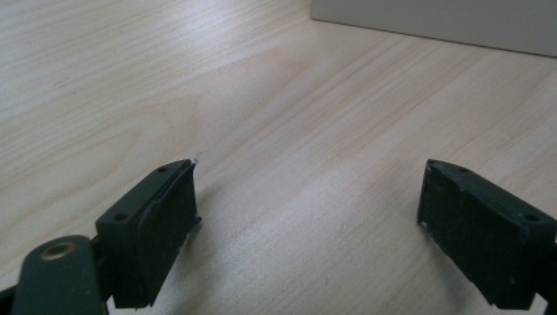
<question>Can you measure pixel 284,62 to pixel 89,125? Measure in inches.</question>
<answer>4</answer>
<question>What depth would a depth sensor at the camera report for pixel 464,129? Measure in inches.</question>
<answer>5</answer>
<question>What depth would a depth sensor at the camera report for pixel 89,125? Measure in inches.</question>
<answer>5</answer>
